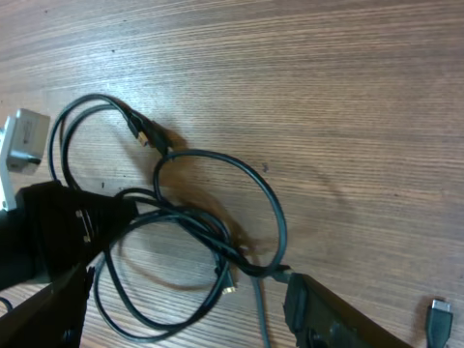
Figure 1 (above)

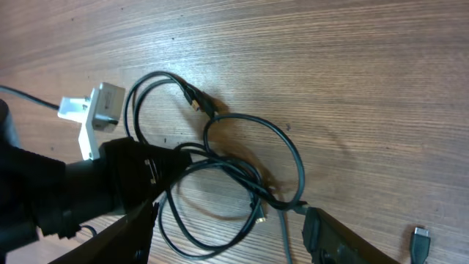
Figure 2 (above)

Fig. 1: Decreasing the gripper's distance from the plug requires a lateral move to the right.
